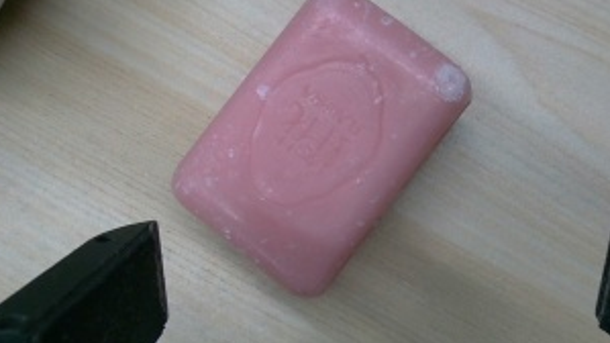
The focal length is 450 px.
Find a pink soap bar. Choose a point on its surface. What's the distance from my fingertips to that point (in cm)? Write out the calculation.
Where the fingertips would meet: at (375, 233), depth ≈ 11.2 cm
Pink soap bar: at (341, 111), depth ≈ 11.6 cm
Forward = object depth − fingertip depth = 11.6 − 11.2 = 0.4 cm
Right of the fingertips ≈ -0.8 cm
Down from the fingertips ≈ -3.2 cm
Distance = √(forward² + right² + down²) = √(0.4² + (-0.8)² + (-3.2)²) = 3.3 cm
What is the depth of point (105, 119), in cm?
14.9
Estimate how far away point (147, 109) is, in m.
0.148
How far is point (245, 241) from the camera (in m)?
0.118
